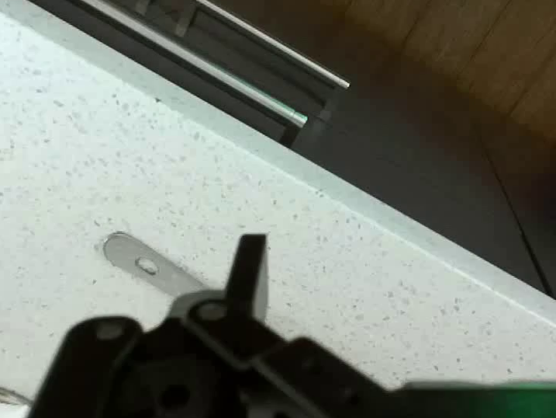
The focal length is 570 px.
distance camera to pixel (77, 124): 0.344 m.
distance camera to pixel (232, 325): 0.113 m.
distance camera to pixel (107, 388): 0.095 m.
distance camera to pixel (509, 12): 1.114 m.
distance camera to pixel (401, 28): 1.165 m.
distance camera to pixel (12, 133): 0.355 m.
